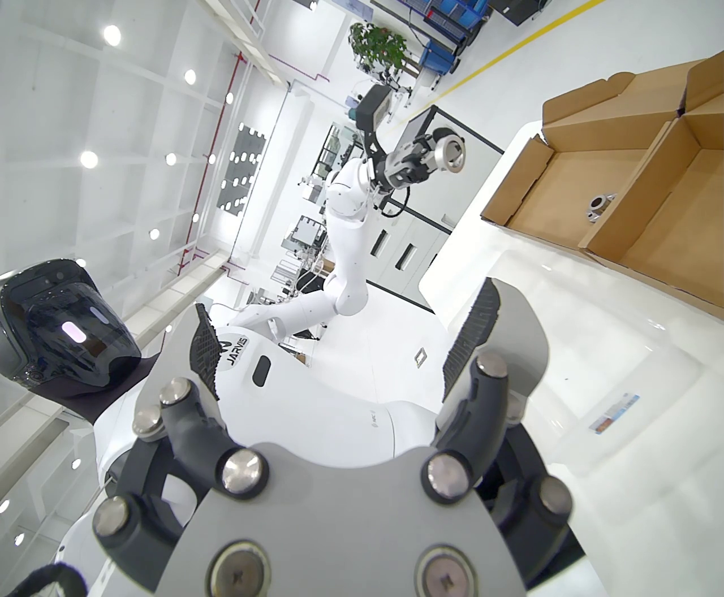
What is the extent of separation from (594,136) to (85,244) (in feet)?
16.55

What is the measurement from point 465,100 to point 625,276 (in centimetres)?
394.2

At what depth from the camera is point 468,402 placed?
0.225 feet

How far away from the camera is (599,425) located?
0.32m

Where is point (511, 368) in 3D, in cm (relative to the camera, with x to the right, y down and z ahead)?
(4.8, 2.3, 7.7)

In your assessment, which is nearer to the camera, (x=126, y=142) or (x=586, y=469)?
(x=586, y=469)

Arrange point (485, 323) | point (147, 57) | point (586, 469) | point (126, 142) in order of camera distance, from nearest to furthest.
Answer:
point (485, 323)
point (586, 469)
point (147, 57)
point (126, 142)

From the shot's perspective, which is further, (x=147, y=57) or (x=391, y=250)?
(x=147, y=57)

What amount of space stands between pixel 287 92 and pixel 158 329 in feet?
16.99

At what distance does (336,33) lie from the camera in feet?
15.60

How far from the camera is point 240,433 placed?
0.35 m

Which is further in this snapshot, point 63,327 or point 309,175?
point 309,175

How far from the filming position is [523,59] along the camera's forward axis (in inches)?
89.87

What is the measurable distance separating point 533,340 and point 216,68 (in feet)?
20.32

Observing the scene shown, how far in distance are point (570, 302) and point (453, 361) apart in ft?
1.57

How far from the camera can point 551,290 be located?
1.555 ft

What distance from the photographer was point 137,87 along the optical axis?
324.1 centimetres

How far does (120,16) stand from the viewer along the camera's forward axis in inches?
102.30

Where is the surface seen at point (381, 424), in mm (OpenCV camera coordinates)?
(61, 244, 490)

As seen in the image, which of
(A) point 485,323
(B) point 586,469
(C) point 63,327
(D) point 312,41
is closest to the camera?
(A) point 485,323

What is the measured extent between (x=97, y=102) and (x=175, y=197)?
6.614 ft

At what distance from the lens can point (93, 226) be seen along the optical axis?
3.58 metres

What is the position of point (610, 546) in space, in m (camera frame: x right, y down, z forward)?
(0.295, 0.284, 0.258)
